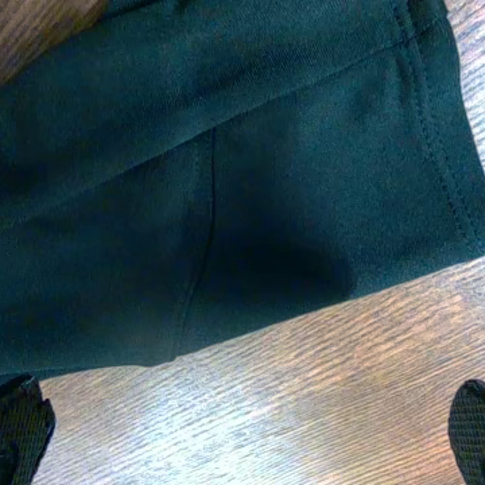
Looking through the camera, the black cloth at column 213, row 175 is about 0.133 meters away.
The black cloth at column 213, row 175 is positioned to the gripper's left.
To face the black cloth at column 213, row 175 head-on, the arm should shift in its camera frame up.
